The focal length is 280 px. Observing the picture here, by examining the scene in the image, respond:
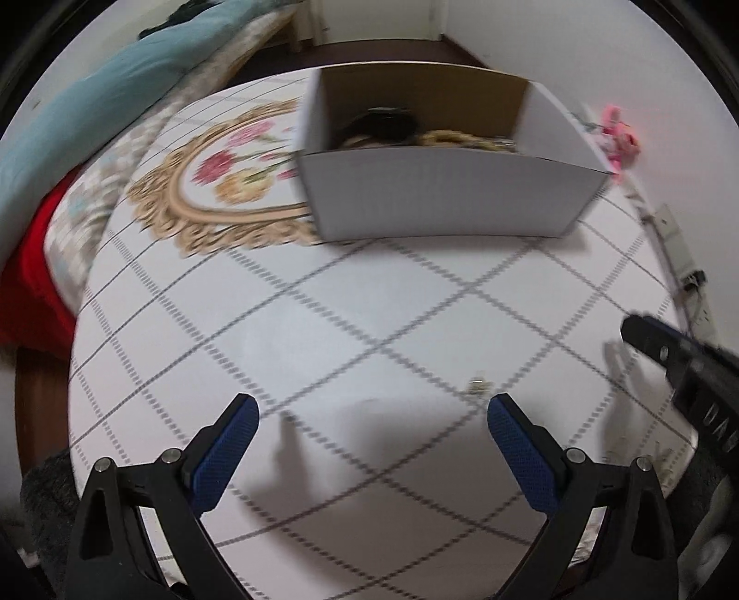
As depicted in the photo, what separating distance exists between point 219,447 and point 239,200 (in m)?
0.186

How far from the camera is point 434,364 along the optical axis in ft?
0.480

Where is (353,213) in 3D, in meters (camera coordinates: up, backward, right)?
(0.055, -0.149, -0.010)

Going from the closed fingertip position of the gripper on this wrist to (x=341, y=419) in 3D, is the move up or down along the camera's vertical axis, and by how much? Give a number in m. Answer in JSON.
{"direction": "down", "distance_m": 0.020}

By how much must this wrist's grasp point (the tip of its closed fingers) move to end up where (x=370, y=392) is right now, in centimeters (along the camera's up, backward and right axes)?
(-0.6, -1.2, 0.0)

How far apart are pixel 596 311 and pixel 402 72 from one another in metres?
0.224

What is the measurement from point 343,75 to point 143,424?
0.287 metres

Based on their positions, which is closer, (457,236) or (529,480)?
(529,480)

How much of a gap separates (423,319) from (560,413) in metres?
0.102

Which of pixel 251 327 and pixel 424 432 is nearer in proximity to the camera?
pixel 424 432

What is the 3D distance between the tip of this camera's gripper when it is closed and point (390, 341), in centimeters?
3.1

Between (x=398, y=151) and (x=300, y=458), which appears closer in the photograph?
(x=398, y=151)

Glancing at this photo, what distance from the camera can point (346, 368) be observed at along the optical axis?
147 millimetres

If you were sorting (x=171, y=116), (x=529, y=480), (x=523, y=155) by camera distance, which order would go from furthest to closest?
(x=171, y=116)
(x=523, y=155)
(x=529, y=480)

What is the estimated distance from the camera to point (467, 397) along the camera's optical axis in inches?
5.49

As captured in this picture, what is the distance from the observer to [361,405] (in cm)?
14.0

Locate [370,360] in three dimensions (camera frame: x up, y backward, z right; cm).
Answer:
(-2.5, -14.8, 0.0)

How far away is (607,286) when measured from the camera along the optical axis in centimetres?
15.8

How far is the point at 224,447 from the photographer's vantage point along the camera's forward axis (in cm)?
7.7

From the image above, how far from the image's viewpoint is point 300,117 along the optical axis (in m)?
0.119

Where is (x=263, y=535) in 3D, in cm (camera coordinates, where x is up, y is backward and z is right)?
(-12.4, -11.4, -6.0)

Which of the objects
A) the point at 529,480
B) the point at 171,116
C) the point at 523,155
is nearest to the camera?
the point at 529,480

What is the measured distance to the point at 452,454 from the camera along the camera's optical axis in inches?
5.10

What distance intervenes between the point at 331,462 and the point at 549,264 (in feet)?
0.603

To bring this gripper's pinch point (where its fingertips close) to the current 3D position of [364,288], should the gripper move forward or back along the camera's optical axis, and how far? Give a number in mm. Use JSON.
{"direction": "forward", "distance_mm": 32}

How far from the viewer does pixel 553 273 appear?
0.163 m

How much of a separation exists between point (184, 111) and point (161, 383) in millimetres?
413
